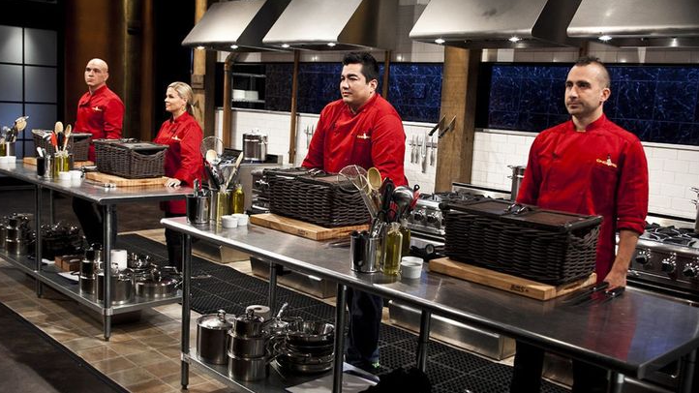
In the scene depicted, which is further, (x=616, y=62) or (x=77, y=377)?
(x=616, y=62)

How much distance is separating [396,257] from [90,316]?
3.23 metres

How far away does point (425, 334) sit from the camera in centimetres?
349

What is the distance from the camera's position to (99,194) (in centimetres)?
454

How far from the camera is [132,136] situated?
11075 millimetres

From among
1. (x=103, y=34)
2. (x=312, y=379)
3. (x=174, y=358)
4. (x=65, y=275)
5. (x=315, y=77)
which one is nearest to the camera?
(x=312, y=379)

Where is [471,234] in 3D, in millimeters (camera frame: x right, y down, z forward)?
(471, 147, 2754)

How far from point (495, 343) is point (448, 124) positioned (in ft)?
6.62

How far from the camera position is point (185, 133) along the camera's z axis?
5.26 m

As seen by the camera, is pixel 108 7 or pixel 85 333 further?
pixel 108 7

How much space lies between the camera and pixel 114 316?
507 centimetres

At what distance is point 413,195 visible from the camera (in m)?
2.87

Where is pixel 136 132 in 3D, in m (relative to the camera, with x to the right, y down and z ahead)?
(-3.33, -1.01, 11.24)

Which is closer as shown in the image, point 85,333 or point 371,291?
point 371,291

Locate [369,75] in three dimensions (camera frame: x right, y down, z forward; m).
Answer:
(0.11, -0.66, 3.94)

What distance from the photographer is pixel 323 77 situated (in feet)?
24.5

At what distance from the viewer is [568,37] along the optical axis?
4.59 m

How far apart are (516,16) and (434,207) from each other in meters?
1.49

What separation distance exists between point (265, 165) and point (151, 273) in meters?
2.57

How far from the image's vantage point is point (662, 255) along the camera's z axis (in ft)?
13.3

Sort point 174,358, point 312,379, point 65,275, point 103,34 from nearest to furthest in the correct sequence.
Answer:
point 312,379, point 174,358, point 65,275, point 103,34

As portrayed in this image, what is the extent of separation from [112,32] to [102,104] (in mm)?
4402

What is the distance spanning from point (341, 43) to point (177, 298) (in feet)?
7.72
